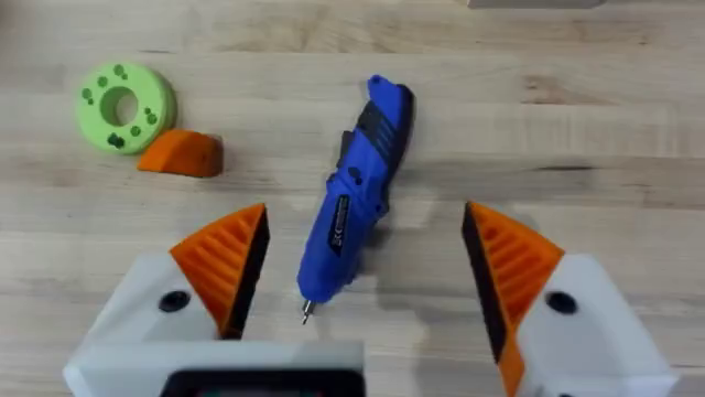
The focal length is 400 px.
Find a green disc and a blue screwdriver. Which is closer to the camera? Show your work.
Green disc: pixel (121, 78), depth ≈ 38.2 cm
Blue screwdriver: pixel (372, 145), depth ≈ 34.0 cm
Depths: 34.0 < 38.2
Closer: blue screwdriver
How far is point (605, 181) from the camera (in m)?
0.360
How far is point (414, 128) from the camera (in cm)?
37.4
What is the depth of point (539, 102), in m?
0.366
